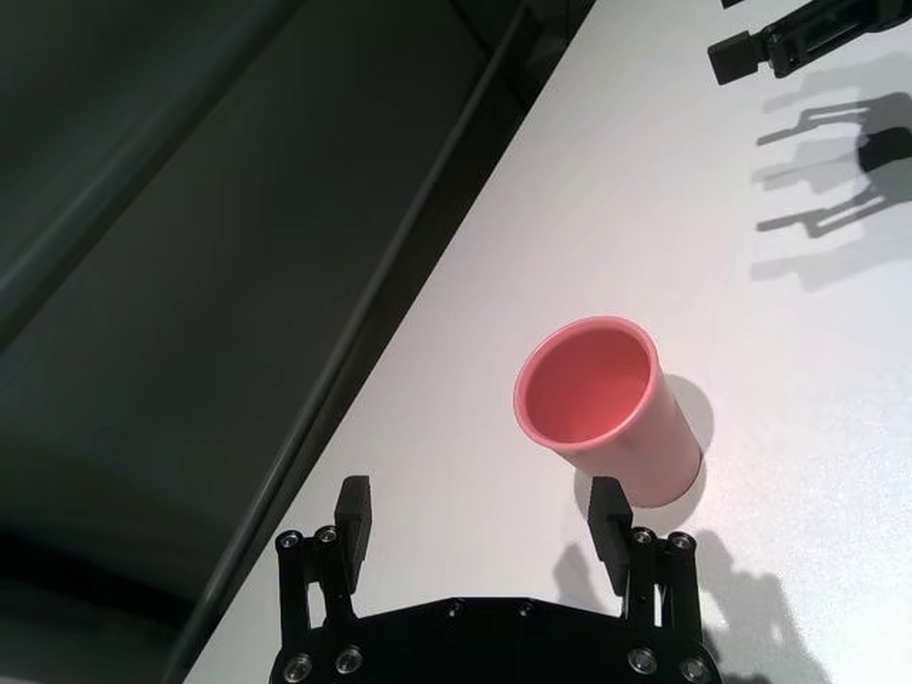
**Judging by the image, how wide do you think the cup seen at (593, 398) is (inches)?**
Close to 2.3 in.

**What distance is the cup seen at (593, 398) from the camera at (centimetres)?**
That's 28.2 cm.

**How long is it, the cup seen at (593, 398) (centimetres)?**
around 9.5 cm

